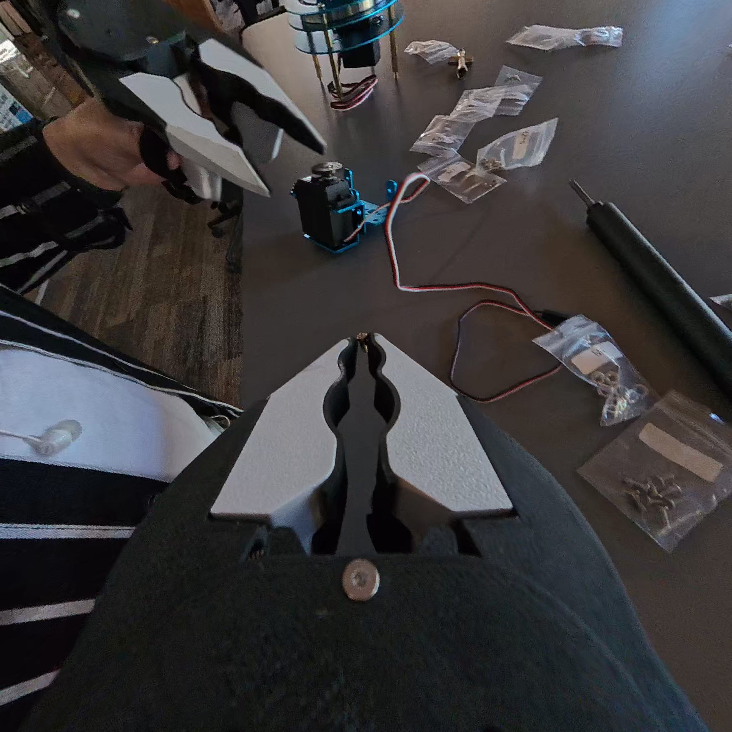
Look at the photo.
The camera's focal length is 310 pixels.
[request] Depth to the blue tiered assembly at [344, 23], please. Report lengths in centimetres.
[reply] 28.6 cm
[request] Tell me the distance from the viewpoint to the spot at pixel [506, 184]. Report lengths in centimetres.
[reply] 24.2 cm
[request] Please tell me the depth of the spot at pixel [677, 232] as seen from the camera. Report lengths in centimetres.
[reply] 19.4 cm
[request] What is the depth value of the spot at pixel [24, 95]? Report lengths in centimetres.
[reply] 241.5 cm
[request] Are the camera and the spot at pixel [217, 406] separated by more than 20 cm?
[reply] yes
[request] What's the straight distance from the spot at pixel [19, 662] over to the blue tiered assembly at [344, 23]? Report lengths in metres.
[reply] 0.478 m
